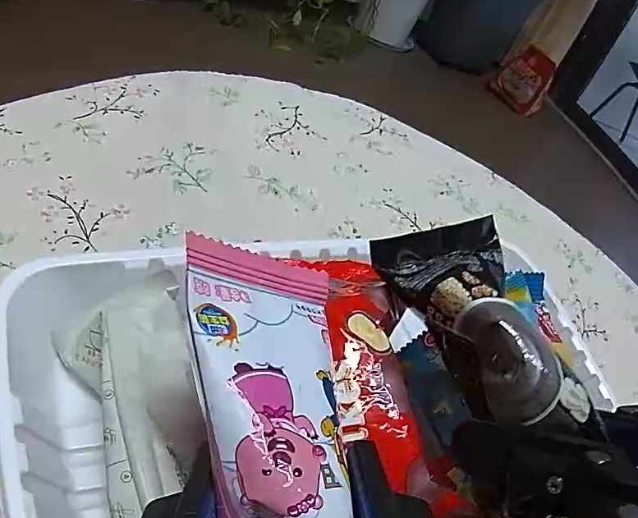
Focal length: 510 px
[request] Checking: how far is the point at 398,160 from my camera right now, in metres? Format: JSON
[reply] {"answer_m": 0.39}
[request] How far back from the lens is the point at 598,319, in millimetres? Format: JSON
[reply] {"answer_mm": 351}
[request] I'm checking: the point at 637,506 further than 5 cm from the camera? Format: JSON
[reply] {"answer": true}
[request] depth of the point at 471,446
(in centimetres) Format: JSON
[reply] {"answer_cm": 15}
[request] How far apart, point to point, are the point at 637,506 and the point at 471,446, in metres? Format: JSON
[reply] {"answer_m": 0.06}
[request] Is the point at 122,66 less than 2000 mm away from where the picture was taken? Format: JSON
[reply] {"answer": true}
